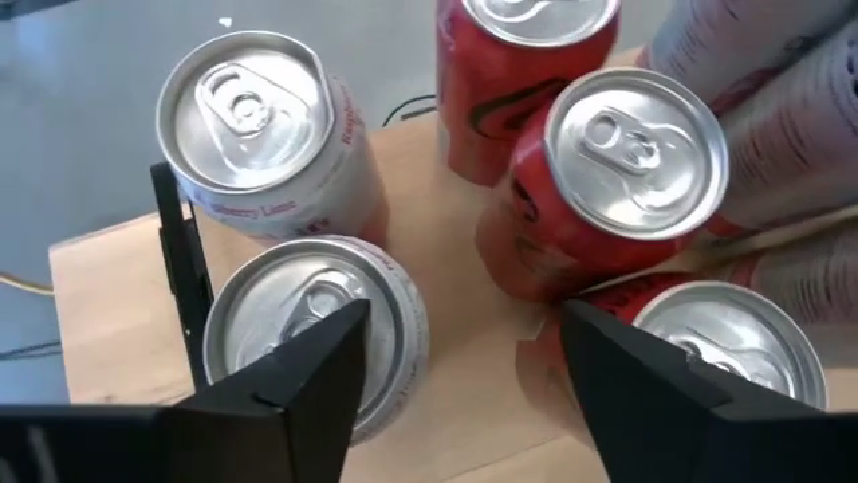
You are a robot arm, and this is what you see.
How wide does the hand have to open to take the canned beverage at (x=260, y=128)?
Options: 63 mm | 134 mm | 605 mm | 285 mm
63 mm
depth of the canned beverage at (x=260, y=128)
Options: 129 mm | 77 mm | 217 mm
129 mm
Which of the silver can at (x=713, y=317) or the raspberry can at (x=725, y=44) is the shorter distance from the camera?
Options: the silver can | the raspberry can
the silver can
